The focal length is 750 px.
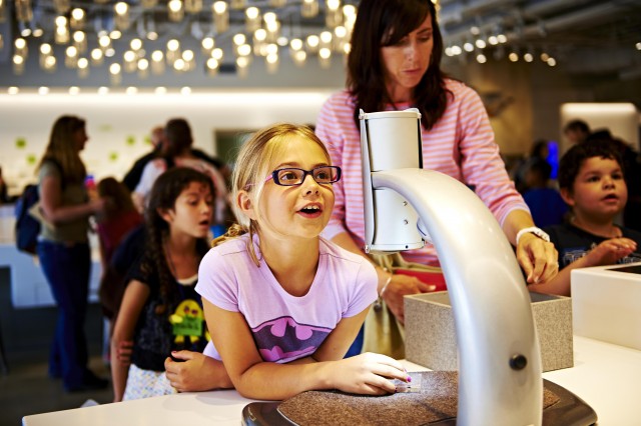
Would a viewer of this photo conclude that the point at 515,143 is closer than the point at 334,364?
No

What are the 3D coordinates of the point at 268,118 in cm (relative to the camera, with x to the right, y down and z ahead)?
(-63, -116, 918)

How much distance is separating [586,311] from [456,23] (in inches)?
276

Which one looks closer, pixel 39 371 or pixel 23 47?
pixel 39 371

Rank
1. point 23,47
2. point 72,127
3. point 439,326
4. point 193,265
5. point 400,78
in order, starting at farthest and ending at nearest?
point 23,47
point 72,127
point 193,265
point 400,78
point 439,326

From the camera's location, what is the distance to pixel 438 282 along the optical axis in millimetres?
1542

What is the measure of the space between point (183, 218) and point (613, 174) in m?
1.33

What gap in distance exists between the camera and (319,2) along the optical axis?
7.23m

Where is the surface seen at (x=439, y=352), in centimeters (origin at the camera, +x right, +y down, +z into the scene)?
(20, 23, 125)

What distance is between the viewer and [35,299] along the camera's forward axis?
206 inches

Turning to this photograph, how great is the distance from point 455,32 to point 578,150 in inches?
238

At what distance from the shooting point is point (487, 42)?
27.1ft

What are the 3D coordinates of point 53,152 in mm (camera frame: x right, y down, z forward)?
(-1422, -323, 4000)

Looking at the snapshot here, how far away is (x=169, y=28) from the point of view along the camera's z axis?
26.5 feet

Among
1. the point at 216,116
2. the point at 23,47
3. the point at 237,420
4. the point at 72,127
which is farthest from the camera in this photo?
the point at 216,116

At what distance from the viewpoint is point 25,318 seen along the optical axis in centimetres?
535

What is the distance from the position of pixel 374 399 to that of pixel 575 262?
3.38ft

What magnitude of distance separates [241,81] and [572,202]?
22.2 ft

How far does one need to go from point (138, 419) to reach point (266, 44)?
253 inches

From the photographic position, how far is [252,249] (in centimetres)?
120

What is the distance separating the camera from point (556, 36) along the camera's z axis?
8406 mm

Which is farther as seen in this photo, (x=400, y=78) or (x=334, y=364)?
(x=400, y=78)

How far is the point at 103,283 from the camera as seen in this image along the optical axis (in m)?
2.87
